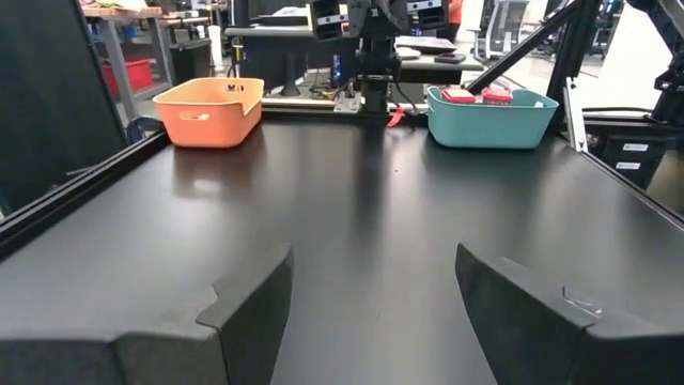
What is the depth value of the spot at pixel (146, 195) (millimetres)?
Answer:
Approx. 445 millimetres
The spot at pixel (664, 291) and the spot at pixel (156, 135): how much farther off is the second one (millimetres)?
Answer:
Approx. 279 millimetres
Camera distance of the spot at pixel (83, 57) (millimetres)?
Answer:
Approx. 1481 millimetres
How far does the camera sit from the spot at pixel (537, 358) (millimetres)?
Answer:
Approx. 68 millimetres
